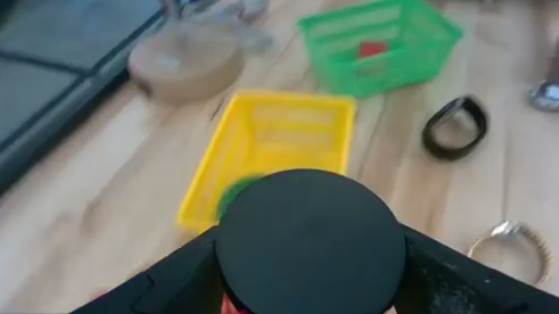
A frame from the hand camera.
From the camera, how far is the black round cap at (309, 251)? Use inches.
3.3
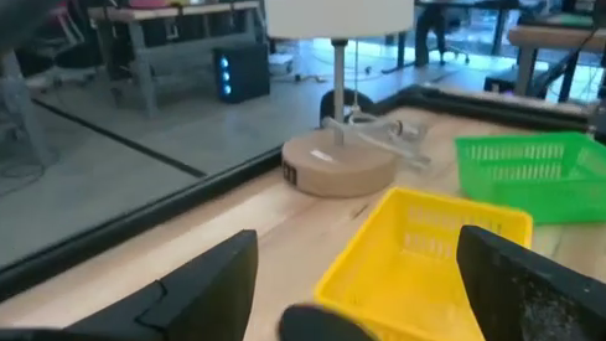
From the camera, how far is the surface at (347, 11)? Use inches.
14.4
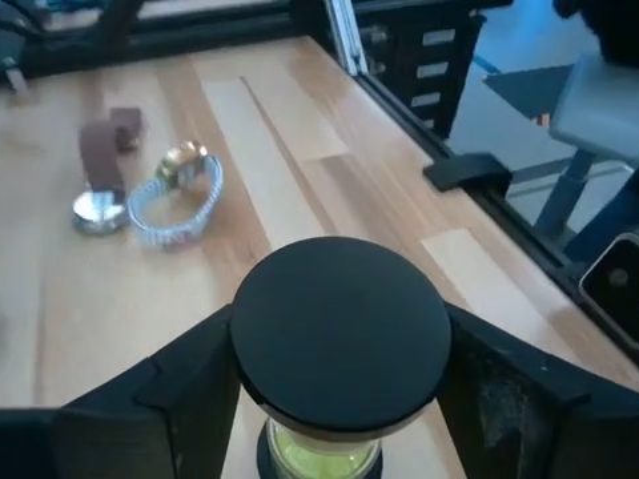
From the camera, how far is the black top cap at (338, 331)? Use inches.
3.4
